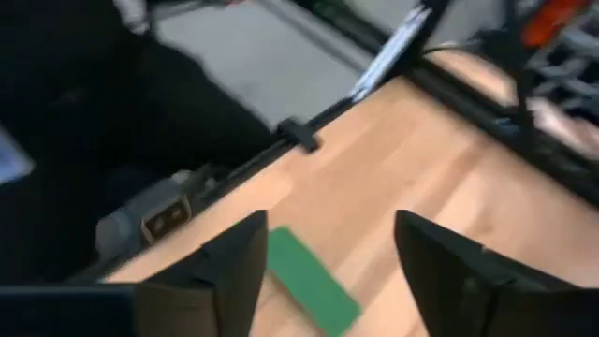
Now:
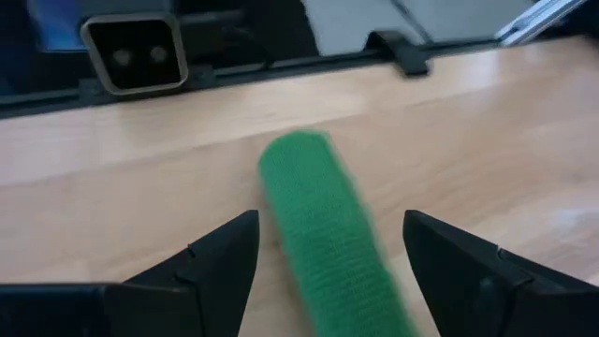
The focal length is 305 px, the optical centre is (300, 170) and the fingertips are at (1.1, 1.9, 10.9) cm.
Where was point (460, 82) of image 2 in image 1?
[339, 142]
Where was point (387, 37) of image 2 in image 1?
[283, 127]
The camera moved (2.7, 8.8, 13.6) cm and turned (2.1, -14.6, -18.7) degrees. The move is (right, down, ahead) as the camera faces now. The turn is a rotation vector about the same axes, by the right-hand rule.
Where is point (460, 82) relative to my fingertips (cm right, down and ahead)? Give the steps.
Match in image 1: (339, 142)
Lens distortion: small
With the camera's turn undone = (339, 142) rotated by (-2.1, 14.6, 18.7) degrees = (427, 180)
Shift in y = 180 - 82 = 98 px
Pixels from centre = 180 - 170 = 10 px
Depth = (focal length · move down - pixels from centre · move ahead) / shift = (305 · 8.8 - 10 · 13.6) / 98 = (2684 - 136) / 98 = 2548 / 98 = 26.0 cm
Right of the camera = (x - centre x) · depth / focal length = (460 - 300) · 26.0 / 305 = 13.6 cm
Down from the camera = (y - centre y) · depth / focal length = (82 - 170) · 26.0 / 305 = -7.5 cm
From the fingertips = (right, down, depth) - fingertips = (13.6, -7.5, 26.0) - (1.1, 1.9, 10.9) = (12.5, -9.4, 15.1) cm
If I closed now, would that point be between the fingertips? no
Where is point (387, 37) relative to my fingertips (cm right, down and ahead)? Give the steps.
Match in image 1: (283, 127)
Lens distortion: small
With the camera's turn undone = (283, 127) rotated by (-2.1, 14.6, 18.7) degrees = (373, 147)
Shift in y = 147 - 37 = 110 px
Pixels from centre = 147 - 170 = -23 px
Depth = (focal length · move down - pixels from centre · move ahead) / shift = (305 · 8.8 - (-23) · 13.6) / 110 = (2684 - (-312.8)) / 110 = 2996.8 / 110 = 27.2 cm
Right of the camera = (x - centre x) · depth / focal length = (387 - 300) · 27.2 / 305 = 7.8 cm
Down from the camera = (y - centre y) · depth / focal length = (37 - 170) · 27.2 / 305 = -11.9 cm
From the fingertips = (right, down, depth) - fingertips = (7.8, -11.9, 27.2) - (1.1, 1.9, 10.9) = (6.7, -13.8, 16.3) cm
If I closed now, would that point be between the fingertips? no
